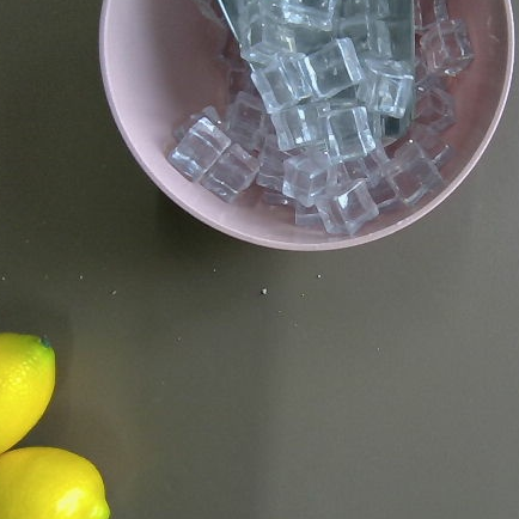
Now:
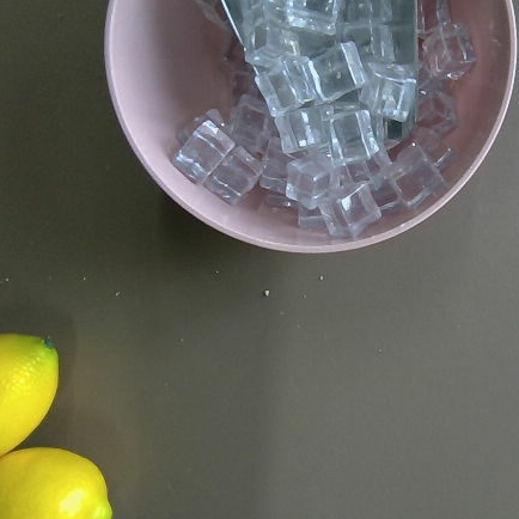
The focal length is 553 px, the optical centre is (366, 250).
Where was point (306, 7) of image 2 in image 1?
[302, 3]
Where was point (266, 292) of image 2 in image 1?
[263, 290]
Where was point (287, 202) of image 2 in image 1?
[284, 200]
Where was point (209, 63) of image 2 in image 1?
[206, 61]
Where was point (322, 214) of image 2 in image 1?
[319, 212]
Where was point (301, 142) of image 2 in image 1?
[298, 140]
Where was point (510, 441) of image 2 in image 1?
[509, 439]
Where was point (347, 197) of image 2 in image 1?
[344, 195]
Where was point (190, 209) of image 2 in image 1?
[186, 207]
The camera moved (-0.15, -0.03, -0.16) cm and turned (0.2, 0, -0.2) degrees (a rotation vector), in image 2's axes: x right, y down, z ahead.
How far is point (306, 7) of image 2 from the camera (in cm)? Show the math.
In image 1: (302, 3)
Lens distortion: small
Without the rotation = (302, 3) rotated by (-0.2, 0, 0.2) degrees = (303, 5)
Disparity in x = 303 − 306 = -3 px, too small to triangulate
Estimated depth ≈ 27.3 cm
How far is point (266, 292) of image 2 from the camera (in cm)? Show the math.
In image 1: (263, 290)
Lens distortion: small
Without the rotation = (263, 290) rotated by (-0.2, 0, 0.2) degrees = (263, 292)
Disparity in x = 263 − 266 = -3 px, too small to triangulate
Estimated depth ≈ 36.7 cm
